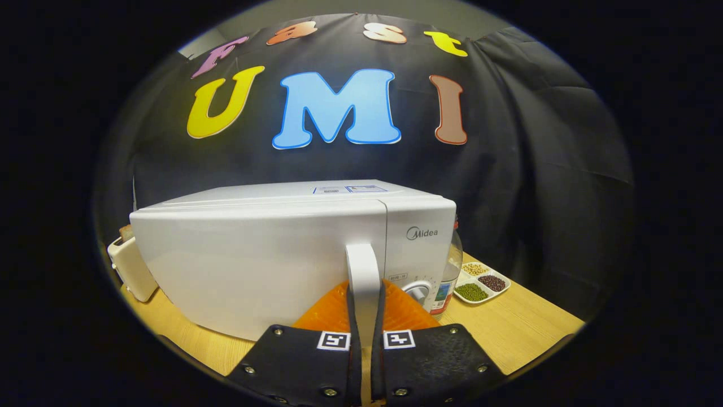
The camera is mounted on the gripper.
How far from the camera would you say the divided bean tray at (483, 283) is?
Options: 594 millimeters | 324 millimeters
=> 324 millimeters
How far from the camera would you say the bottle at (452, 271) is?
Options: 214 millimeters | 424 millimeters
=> 214 millimeters
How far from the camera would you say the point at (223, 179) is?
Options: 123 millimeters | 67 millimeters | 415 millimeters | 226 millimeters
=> 415 millimeters
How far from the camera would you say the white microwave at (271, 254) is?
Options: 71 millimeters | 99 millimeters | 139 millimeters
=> 139 millimeters
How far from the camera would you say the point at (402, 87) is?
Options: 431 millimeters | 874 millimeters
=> 431 millimeters
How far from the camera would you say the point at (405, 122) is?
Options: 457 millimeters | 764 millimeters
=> 457 millimeters
